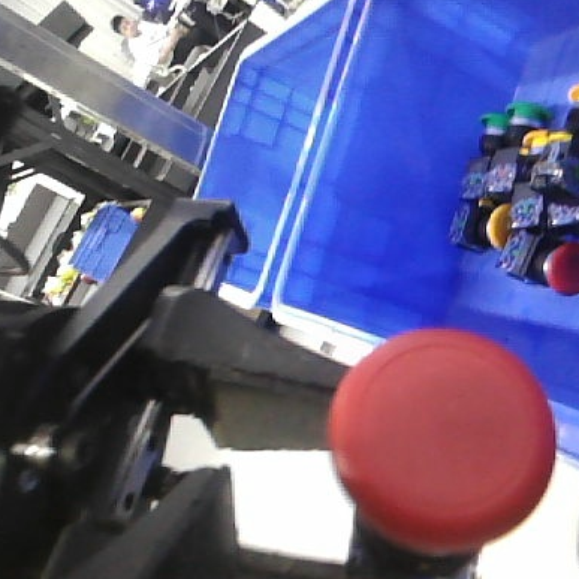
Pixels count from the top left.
fingertip approach offset of the dark red domed button at (572, 264)	40.0 cm
sideways offset of the dark red domed button at (572, 264) from fingertips	12.0 cm to the right
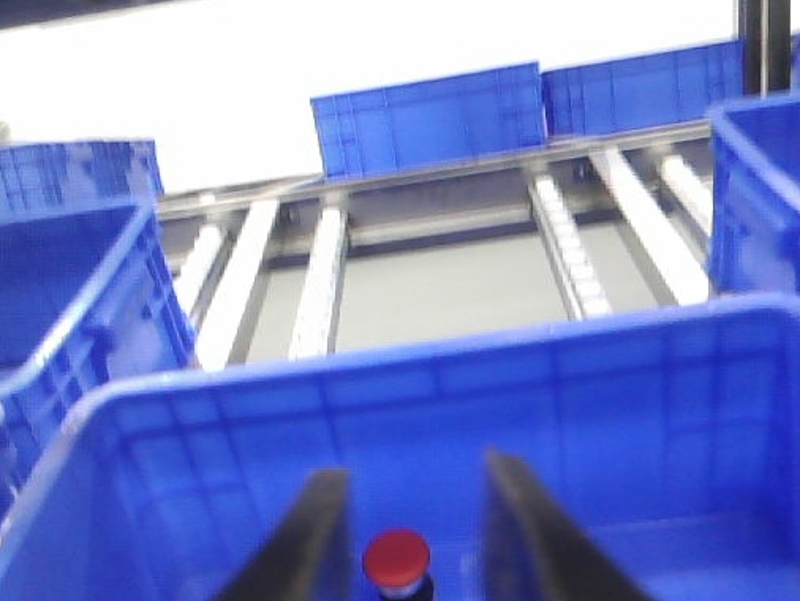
fingertip approach offset of the red button	26.3 cm
sideways offset of the red button from fingertips	0.7 cm to the left
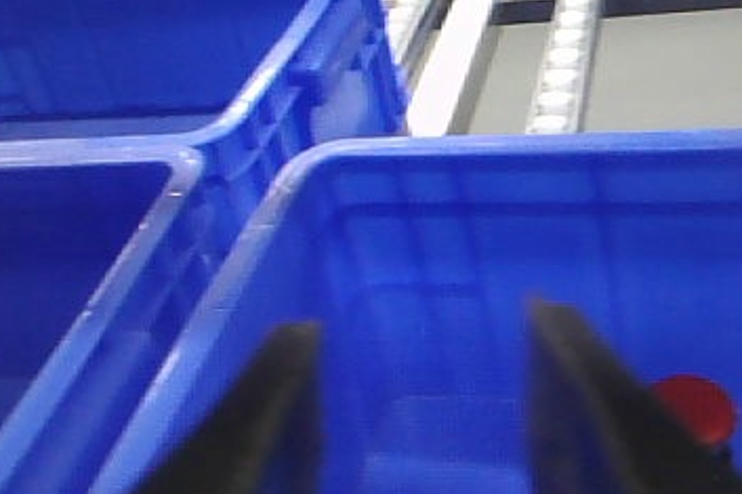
fingertip approach offset of the dark red domed button at (698, 402)	26.5 cm
sideways offset of the dark red domed button at (698, 402) from fingertips	11.9 cm to the right
